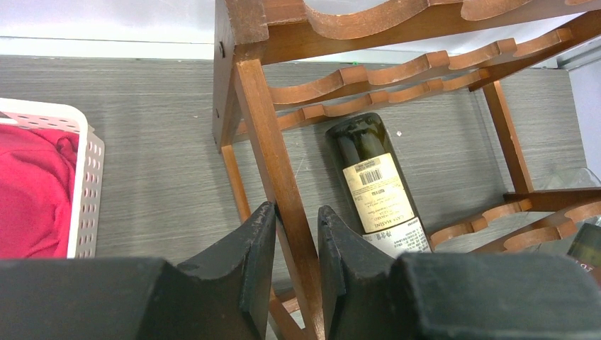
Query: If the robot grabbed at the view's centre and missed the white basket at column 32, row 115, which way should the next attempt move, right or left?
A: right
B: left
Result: B
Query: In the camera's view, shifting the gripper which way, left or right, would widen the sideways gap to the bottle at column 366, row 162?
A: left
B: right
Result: A
